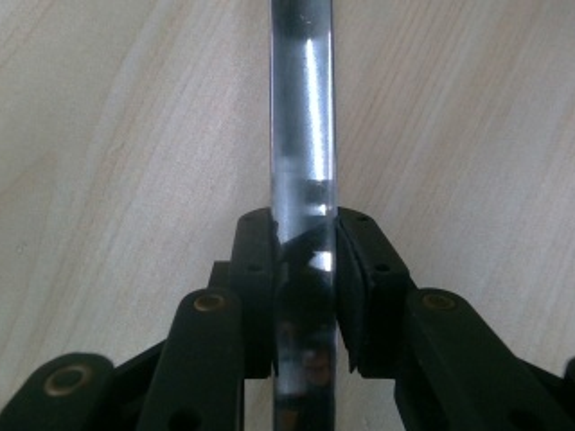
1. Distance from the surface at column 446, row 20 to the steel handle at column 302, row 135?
6.9 centimetres
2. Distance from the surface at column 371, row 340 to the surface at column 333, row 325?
1.1 centimetres
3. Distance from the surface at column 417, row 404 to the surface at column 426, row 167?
7.0 centimetres
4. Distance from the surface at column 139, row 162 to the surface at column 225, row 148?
2.5 centimetres
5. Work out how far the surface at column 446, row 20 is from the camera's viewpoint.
11.8 centimetres
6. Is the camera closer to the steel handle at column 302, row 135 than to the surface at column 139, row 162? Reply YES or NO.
YES
